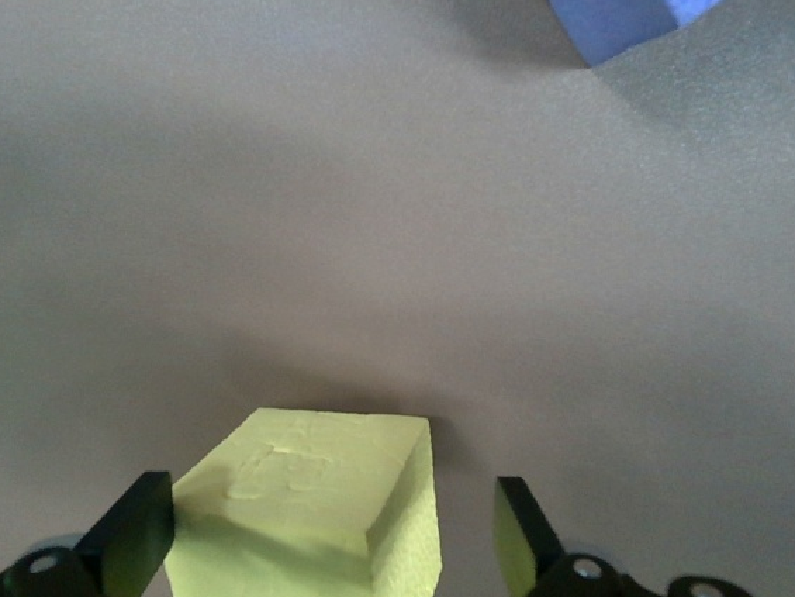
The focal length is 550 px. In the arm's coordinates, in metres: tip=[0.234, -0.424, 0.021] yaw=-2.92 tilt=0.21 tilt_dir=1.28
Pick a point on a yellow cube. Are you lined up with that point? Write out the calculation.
Yellow cube: pixel (317, 517)
Going straight down, the gripper lands at: (336, 503)
Offset right in the image ≈ 0.000 m
Offset up in the image ≈ 0.014 m (measured parallel to the ground, though from here the point appears below the landing spot)
Image right, in the arm's axes = (cos(yaw), sin(yaw)) = (cos(-2.92), sin(-2.92)) = (-0.976, -0.220)
Image up, in the arm's axes = (-sin(yaw), cos(yaw)) = (0.220, -0.976)
Move = offset right * image right + offset up * image up = 0.000 * (-0.976, -0.220) + 0.014 * (0.220, -0.976) = (0.003, -0.014) m
Goal = tip + move = (0.234, -0.424) + (0.003, -0.014) = (0.237, -0.438) m
Distance to move = sqrt(0.003^2 + (-0.014)^2) = 0.014 m
Lined up (within 0.02 m)? 0.014 < 0.02, so yes
